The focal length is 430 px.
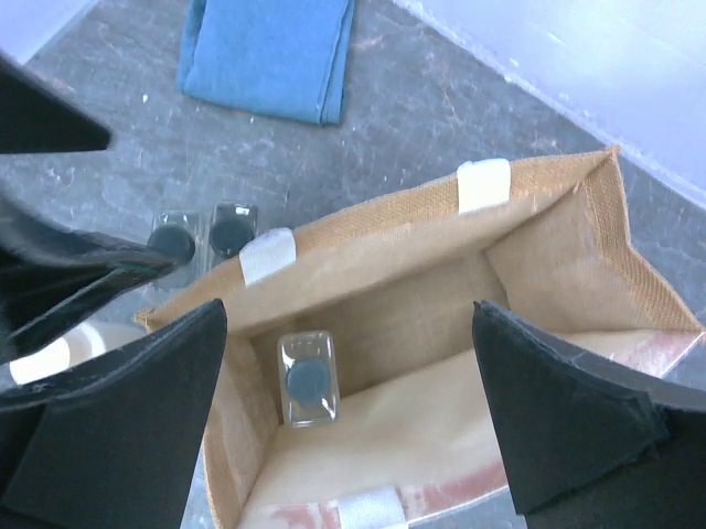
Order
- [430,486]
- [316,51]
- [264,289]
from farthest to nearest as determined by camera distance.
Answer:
[316,51] > [264,289] > [430,486]

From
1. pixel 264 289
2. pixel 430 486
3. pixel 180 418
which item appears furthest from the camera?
pixel 264 289

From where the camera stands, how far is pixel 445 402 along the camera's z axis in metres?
0.392

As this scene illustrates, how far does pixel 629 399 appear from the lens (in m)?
0.068

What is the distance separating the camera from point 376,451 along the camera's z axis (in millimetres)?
336

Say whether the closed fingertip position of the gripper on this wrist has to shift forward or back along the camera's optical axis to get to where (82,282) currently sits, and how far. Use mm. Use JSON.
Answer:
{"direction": "forward", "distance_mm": 34}

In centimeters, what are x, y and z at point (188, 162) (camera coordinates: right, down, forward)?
(-21.0, -13.2, 54.7)

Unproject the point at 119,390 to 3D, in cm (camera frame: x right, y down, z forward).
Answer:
(-4.5, 2.4, 8.2)

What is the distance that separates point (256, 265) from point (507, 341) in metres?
0.202

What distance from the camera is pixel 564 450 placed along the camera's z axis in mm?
86

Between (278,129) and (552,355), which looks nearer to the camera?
(552,355)

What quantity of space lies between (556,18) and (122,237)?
1.899ft

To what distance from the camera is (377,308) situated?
0.520 metres

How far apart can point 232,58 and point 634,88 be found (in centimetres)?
49.6

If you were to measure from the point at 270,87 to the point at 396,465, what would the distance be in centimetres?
45.8

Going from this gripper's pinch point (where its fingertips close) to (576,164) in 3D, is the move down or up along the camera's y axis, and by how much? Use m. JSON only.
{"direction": "up", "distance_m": 0.088}

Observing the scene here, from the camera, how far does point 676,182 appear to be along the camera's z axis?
566 millimetres

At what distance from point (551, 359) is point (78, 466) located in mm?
92

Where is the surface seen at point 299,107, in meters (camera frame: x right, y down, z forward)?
(-0.067, -0.199, 0.539)

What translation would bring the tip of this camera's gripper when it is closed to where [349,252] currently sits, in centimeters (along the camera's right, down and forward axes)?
(-0.1, -2.7, 17.3)

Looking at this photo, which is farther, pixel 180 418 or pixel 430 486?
pixel 430 486

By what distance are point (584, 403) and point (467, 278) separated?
0.464 m

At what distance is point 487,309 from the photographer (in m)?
0.135

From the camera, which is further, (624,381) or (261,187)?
(261,187)

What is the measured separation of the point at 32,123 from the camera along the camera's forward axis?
215mm

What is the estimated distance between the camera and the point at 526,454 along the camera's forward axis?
10.5cm

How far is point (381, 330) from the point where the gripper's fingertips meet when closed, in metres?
0.372
